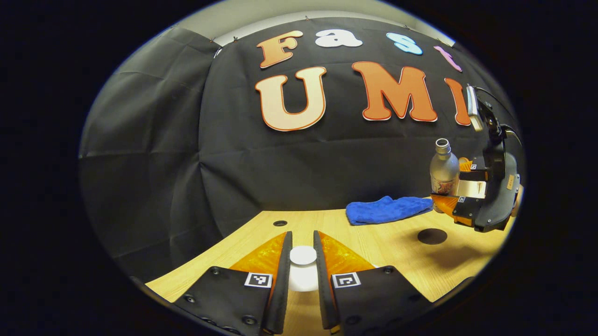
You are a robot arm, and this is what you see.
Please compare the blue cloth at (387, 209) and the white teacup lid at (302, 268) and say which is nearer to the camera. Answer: The white teacup lid
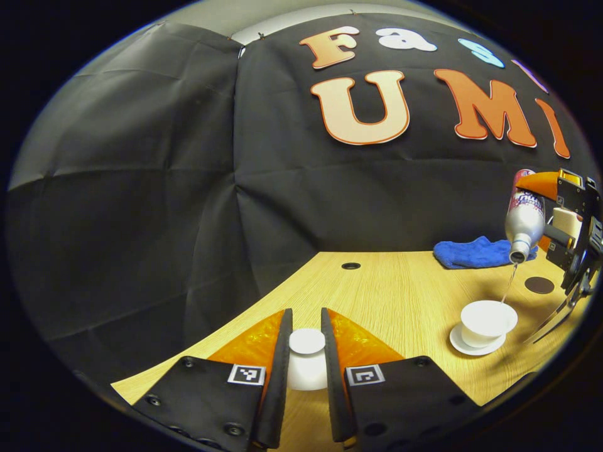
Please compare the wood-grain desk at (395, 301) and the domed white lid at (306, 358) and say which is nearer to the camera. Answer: The domed white lid
